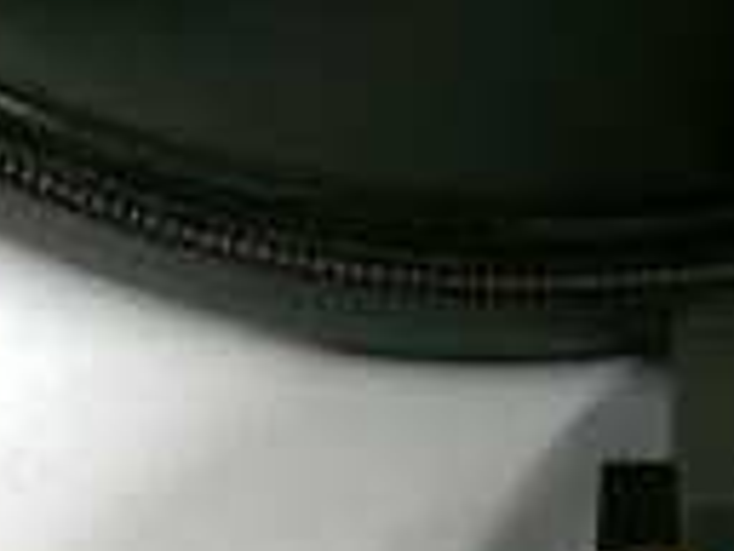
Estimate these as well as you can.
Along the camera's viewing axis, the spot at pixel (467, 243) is 0.117 meters out.
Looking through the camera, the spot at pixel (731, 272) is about 0.113 meters away.
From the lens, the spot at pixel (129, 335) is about 0.148 meters away.
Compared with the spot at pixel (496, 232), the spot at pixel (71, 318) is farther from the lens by 0.037 meters.
